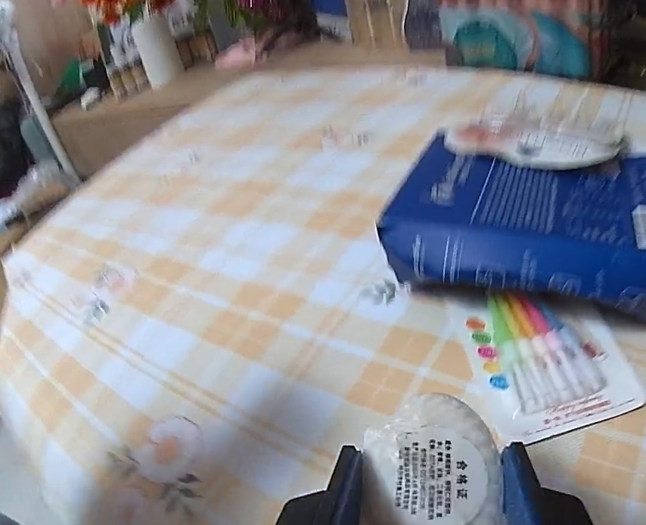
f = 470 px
Which one is more in the foreground, the surface at (279,283) or the surface at (285,411)?
Answer: The surface at (285,411) is the nearer one.
Which one is more in the foreground, the surface at (135,245) or the surface at (415,105)?
Answer: The surface at (135,245) is the nearer one.
Which one is more in the foreground, the surface at (594,368) or the surface at (82,124)?
Answer: The surface at (594,368) is the nearer one.
the depth at the surface at (476,293) (centimetres)?
Answer: Estimated at 23.1 cm.
Q: distance between the surface at (82,124) and the surface at (476,293) (centimetres)?
Answer: Close to 146.7 cm.
